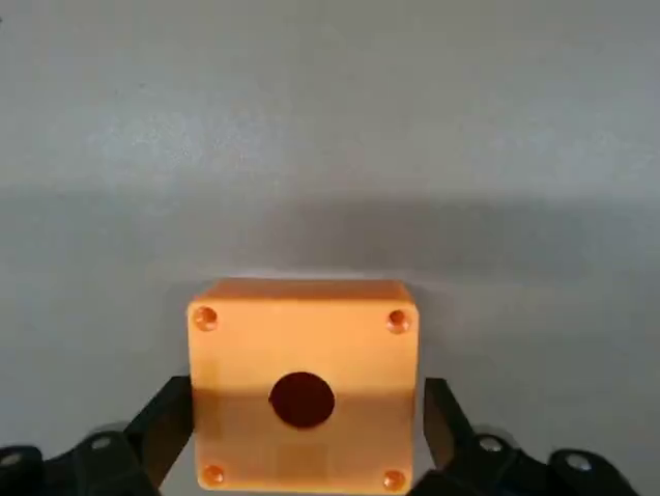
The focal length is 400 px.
[request] Which has the larger depth value, pixel (205, 202) or pixel (291, 309)?
[reply] pixel (205, 202)
[request] What distance is the orange button box near (302, 388) from the camera at in cm? A rough figure will do.
[reply] 14 cm
[request] Where along the depth axis is pixel (555, 256), counting from the camera in cm? A rough figure will do.
[reply] 16 cm
